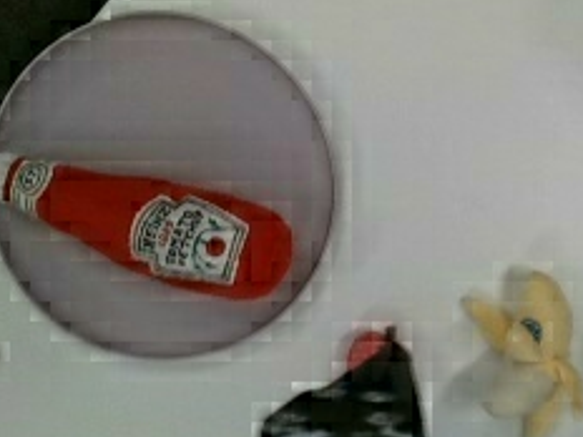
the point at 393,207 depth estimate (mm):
574
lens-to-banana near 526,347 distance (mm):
553
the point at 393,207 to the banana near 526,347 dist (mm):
143
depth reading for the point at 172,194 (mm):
530
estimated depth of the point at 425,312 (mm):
569
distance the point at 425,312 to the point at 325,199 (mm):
113
